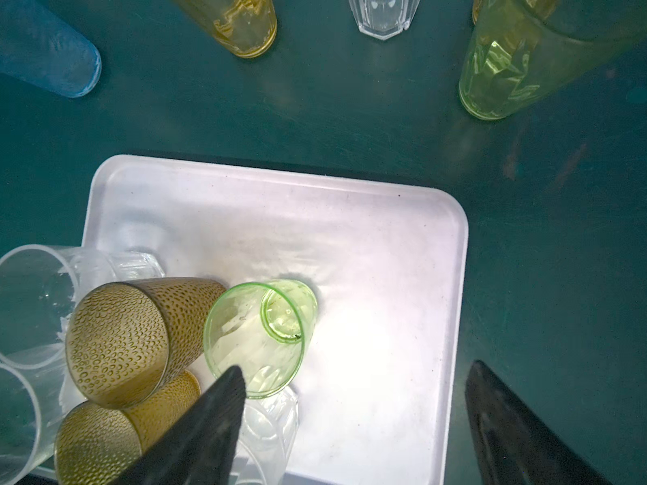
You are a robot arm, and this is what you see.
Prompt: Checking: how far is the pale lilac tray at (x=378, y=273) from my camera right now? No need to be exact.
Response: 25 cm

Prompt: is the point at (x=235, y=52) more distant from the lens than the point at (x=560, y=302)
True or false?
Response: true

Prompt: Depth reading at the point at (x=208, y=414)? No need to be exact.
Response: 8 cm

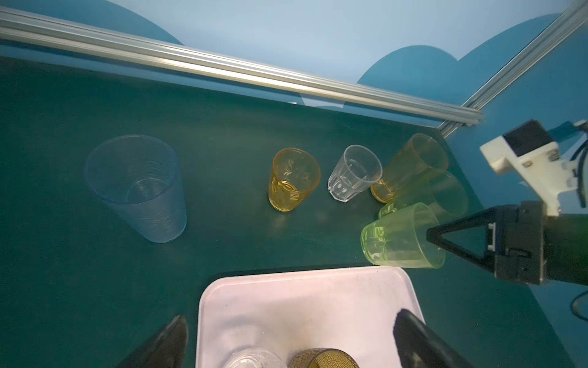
Prompt: Checking: how far is the point at (x=49, y=242) from my camera right now? No need to be exact.
Response: 27 cm

Prompt: is the point at (x=314, y=155) more distant from the lens than the point at (x=320, y=290)
True or false?
Response: true

Prompt: Depth reading at the point at (x=243, y=102)? No need to be exact.
Response: 49 cm

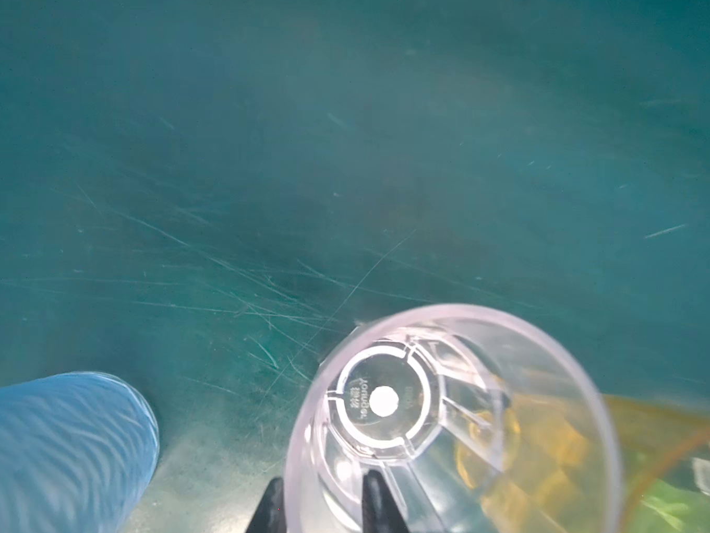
Prompt: Checking: how far is the point at (x=393, y=250) from my camera right now? No need to be exact.
Response: 18 cm

Prompt: is the point at (x=151, y=6) more distant from the lens than the point at (x=587, y=157)
True or false?
Response: false

Prompt: Depth reading at the point at (x=664, y=316)? No need to be exact.
Response: 20 cm

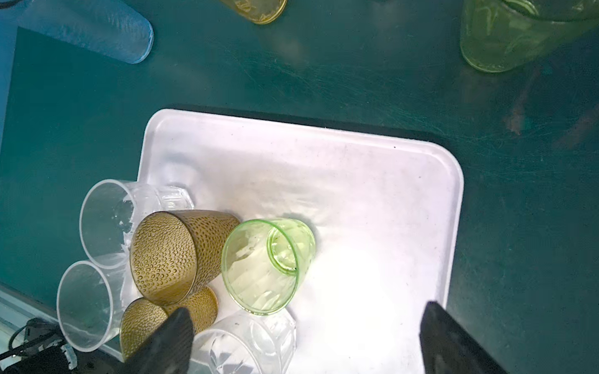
Prompt: Checking: how far is the tray at (x=375, y=172) from my camera right now? No need to be exact.
Response: 28 cm

Prompt: is the point at (x=519, y=249) more distant from the lens than the point at (x=318, y=53)
True or false?
Response: false

Prompt: Depth reading at the point at (x=322, y=228)? No need to be exact.
Response: 30 cm

